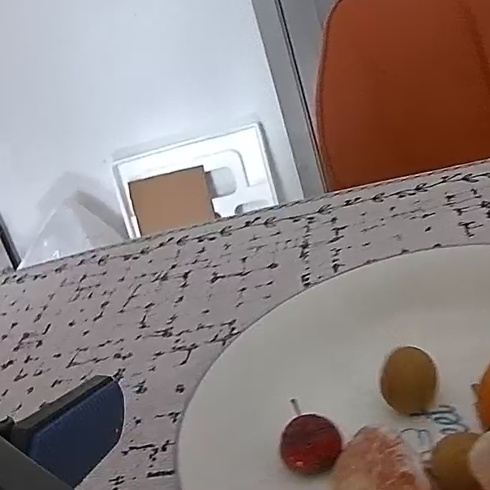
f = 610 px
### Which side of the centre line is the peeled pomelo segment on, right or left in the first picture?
right

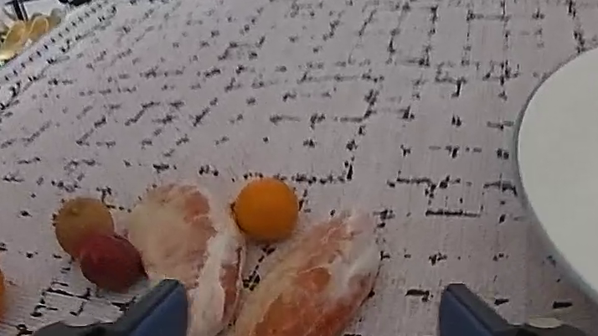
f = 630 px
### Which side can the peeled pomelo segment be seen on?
left

